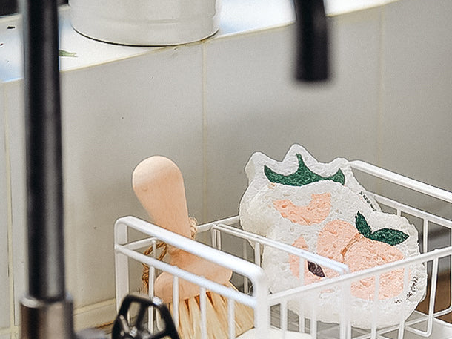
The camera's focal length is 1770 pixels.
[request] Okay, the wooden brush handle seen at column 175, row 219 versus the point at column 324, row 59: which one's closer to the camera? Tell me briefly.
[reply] Closer: the point at column 324, row 59
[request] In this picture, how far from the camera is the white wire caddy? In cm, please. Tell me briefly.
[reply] 106.2 centimetres or so.
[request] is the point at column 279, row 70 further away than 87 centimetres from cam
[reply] yes
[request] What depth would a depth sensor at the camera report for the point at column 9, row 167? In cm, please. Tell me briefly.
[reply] It's roughly 103.8 centimetres from the lens.
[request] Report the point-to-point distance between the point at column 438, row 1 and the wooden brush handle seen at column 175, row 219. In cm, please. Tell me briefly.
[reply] It's about 28.3 centimetres.
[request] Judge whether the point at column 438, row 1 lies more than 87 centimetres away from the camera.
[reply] yes
